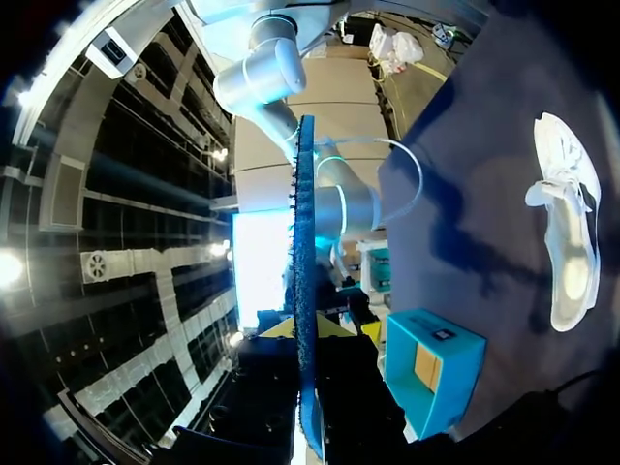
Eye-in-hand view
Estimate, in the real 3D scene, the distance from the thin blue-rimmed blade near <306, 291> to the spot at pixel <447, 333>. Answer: roughly 0.53 meters
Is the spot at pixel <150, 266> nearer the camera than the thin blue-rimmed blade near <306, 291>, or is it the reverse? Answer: the thin blue-rimmed blade near <306, 291>
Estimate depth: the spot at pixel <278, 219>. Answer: roughly 1.79 meters
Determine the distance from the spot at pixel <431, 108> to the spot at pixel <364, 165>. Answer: roughly 1.79 meters
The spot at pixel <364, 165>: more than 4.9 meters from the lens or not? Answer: no
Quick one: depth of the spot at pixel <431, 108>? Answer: roughly 0.43 meters
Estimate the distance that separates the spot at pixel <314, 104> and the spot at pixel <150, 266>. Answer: roughly 4.65 meters
